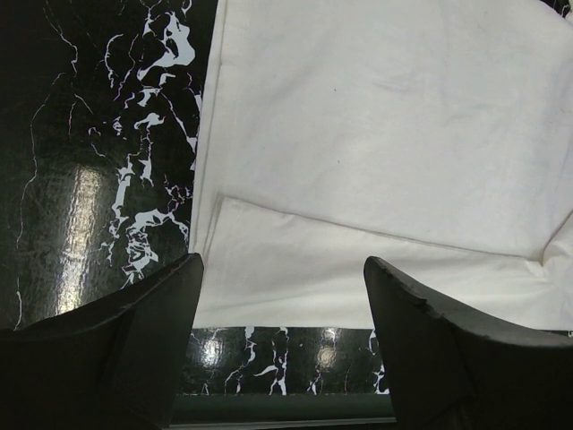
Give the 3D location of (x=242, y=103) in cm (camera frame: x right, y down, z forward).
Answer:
(-3.9, -9.7, 29.4)

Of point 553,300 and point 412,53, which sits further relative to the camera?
point 553,300

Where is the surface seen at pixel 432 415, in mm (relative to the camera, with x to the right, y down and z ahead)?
(35, 48, 83)

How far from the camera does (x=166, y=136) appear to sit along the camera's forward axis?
27.8cm

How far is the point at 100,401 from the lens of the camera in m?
0.068

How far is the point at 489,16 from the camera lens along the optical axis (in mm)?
370

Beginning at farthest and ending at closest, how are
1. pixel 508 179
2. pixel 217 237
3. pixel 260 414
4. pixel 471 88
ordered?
1. pixel 508 179
2. pixel 471 88
3. pixel 260 414
4. pixel 217 237

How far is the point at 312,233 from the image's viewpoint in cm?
33.1

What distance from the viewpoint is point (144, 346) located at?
0.088m

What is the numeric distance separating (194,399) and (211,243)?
14.3 centimetres

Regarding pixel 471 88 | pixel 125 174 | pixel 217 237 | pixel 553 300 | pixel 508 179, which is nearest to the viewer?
pixel 125 174

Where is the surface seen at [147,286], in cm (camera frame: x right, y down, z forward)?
(-4.1, 2.0, 10.1)

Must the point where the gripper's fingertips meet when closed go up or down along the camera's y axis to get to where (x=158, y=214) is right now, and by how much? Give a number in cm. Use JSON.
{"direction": "up", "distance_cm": 2.2}

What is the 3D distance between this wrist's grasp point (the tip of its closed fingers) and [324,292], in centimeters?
20.5

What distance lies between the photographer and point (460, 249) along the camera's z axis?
1.288 ft

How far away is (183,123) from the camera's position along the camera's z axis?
280 millimetres

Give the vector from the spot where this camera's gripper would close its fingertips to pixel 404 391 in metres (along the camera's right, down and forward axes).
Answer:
(0.036, 0.032, -0.047)

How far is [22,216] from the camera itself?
251 millimetres

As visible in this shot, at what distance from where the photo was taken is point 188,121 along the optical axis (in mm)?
282

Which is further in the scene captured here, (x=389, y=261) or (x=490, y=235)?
(x=490, y=235)

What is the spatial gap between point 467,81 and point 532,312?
0.302 m

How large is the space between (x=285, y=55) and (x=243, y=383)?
0.985 ft

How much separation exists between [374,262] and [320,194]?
0.191 meters

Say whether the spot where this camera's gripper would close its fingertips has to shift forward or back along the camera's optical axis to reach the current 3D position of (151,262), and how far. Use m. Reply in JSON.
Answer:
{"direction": "forward", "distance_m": 0.136}

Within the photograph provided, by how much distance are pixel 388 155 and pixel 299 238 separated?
0.123m

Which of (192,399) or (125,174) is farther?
(192,399)

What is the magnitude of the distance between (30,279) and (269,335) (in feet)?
0.656
